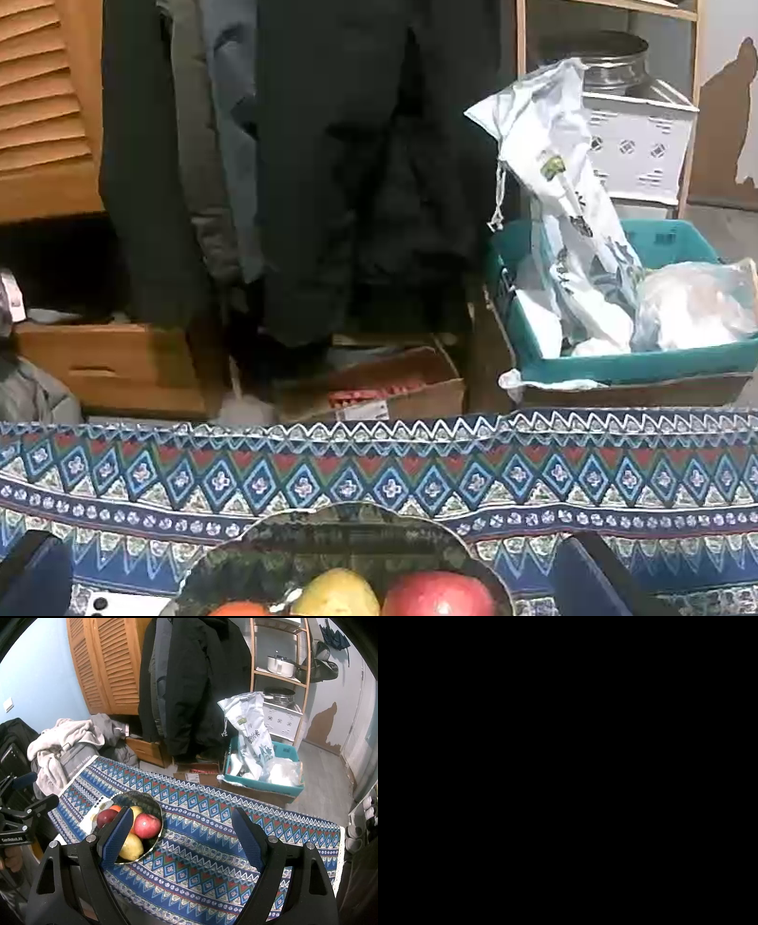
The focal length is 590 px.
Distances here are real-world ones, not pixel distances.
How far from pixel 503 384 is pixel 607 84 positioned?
0.554m

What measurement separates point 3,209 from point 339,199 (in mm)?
515

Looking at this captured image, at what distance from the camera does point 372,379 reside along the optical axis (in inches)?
36.04

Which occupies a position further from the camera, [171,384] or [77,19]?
[171,384]

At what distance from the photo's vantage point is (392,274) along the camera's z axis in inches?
30.17

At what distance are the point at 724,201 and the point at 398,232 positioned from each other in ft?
5.039

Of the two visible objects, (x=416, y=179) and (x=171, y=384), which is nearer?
(x=416, y=179)

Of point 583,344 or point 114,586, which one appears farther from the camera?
point 583,344

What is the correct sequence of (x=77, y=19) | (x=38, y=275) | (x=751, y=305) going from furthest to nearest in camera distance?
(x=38, y=275)
(x=751, y=305)
(x=77, y=19)

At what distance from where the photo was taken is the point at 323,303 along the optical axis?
0.666 m

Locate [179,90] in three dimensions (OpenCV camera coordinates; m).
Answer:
(-0.202, -0.234, 0.560)

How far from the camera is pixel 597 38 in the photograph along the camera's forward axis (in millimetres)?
894

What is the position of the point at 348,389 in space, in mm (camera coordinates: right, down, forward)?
(-47, 128, 913)

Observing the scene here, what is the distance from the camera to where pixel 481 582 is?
13.79 inches

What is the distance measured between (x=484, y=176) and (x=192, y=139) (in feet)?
1.075

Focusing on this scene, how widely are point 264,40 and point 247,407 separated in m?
0.667

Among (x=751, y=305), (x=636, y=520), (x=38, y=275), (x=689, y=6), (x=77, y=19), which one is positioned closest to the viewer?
(x=636, y=520)

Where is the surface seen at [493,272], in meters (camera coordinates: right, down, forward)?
(0.147, -0.047, 0.734)

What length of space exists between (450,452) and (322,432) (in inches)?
4.39

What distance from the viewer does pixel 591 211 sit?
739 millimetres

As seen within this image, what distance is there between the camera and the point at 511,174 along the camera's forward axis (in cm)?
62.5

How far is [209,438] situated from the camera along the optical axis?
486 millimetres

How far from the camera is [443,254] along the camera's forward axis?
28.80 inches
